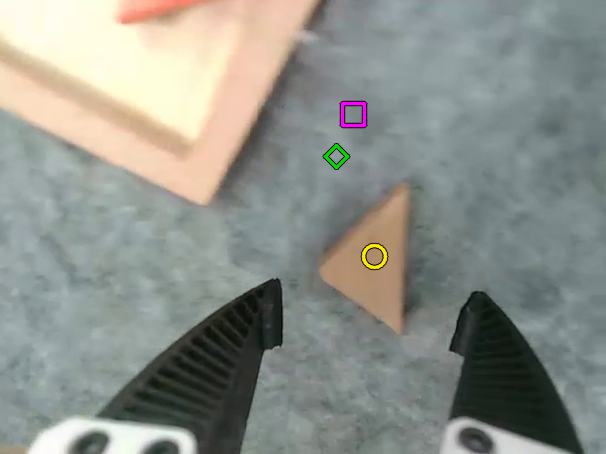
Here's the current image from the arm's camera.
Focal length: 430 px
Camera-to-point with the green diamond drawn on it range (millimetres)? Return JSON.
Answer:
{"result_mm": 124}
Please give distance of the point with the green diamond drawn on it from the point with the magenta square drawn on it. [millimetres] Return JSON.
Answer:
{"result_mm": 13}
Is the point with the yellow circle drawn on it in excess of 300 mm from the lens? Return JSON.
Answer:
{"result": false}
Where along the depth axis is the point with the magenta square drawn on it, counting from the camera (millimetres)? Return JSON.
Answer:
{"result_mm": 119}
